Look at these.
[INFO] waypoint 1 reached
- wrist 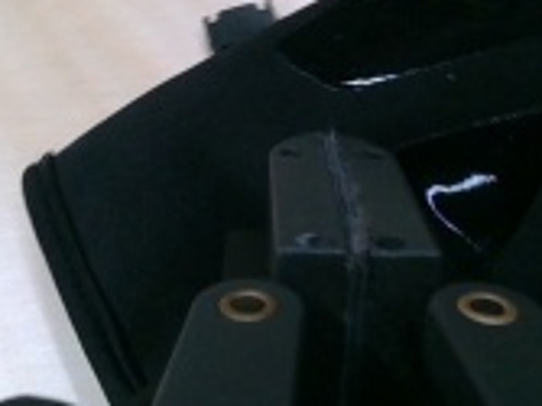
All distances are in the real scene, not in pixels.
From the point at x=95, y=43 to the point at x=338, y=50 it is 5.1 centimeters.
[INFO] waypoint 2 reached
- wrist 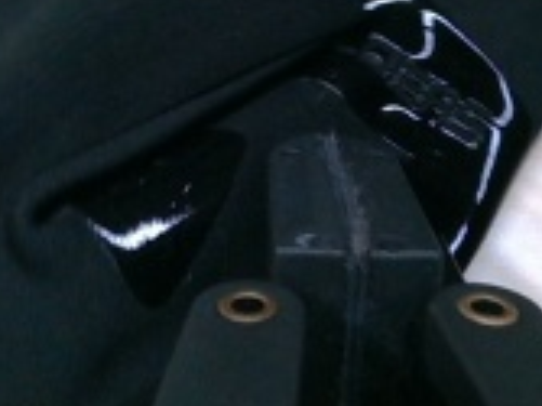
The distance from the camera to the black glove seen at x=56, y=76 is 11.0 centimeters.
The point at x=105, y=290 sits 9.9 centimeters from the camera.
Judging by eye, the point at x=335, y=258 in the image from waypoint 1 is 7.6 centimeters from the camera.
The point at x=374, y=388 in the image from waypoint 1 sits 8.0 centimeters from the camera.
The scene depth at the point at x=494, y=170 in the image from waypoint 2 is 10.2 centimeters.
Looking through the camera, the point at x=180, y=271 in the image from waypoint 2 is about 10.1 centimeters away.
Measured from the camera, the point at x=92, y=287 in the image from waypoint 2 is 9.9 centimeters away.
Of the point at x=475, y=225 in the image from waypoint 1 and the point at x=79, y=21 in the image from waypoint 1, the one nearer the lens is the point at x=475, y=225 in the image from waypoint 1.
